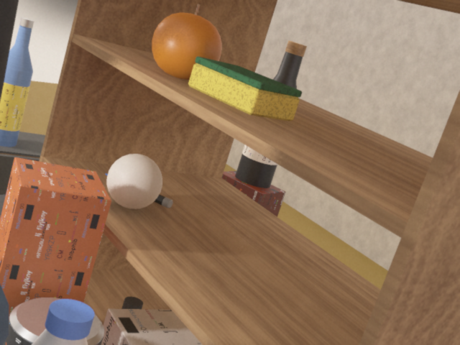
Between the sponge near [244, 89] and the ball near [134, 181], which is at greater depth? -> ball
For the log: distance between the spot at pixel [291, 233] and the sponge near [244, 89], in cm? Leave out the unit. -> 26.6
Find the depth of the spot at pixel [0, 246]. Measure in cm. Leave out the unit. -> 55.2
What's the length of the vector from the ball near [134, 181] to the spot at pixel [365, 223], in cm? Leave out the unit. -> 328.1
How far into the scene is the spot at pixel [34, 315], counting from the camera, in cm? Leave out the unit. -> 50.2
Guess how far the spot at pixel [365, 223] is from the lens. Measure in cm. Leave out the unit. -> 378.1
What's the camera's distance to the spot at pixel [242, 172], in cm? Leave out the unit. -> 102.7
